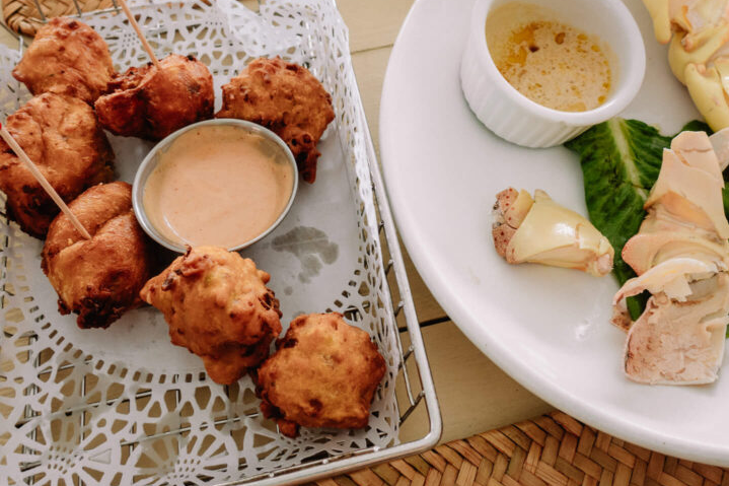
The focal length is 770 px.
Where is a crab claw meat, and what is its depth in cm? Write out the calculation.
Position in the image: (684, 265)
Opposite edges: (668, 384), (704, 134)
Size in the image = sqrt((704 - 668)**2 + (384 - 134)**2) = 253 px
Physical size ~ 9.4 cm
Depth = focal length * physical size / size in the image = 770 * 9.4 / 253 = 28.6 cm
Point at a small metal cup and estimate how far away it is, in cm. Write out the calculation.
Position in the image: (168, 143)
Opposite edges: (131, 200), (291, 154)
Size in the image = sqrt((291 - 131)**2 + (200 - 154)**2) = 166 px
Physical size ~ 6.6 cm
Depth = focal length * physical size / size in the image = 770 * 6.6 / 166 = 30.6 cm
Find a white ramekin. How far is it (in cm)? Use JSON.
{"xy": [572, 11], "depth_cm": 34.6}
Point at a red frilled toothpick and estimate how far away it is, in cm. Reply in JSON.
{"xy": [12, 142], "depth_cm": 24.4}
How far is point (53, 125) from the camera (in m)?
0.301
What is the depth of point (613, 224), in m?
0.314
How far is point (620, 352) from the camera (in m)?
0.283
